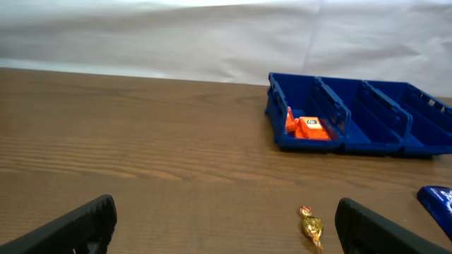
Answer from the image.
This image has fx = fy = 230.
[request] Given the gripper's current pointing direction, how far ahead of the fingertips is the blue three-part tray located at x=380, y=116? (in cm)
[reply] 32.2
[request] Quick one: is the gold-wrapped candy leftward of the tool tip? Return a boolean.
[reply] false
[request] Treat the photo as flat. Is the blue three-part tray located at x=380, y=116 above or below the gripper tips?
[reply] above
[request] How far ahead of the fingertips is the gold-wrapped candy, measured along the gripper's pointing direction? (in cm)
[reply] 12.5
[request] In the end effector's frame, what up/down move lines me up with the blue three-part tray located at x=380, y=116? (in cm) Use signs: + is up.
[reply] -9.1
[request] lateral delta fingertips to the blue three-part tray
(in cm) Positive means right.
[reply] 26.7
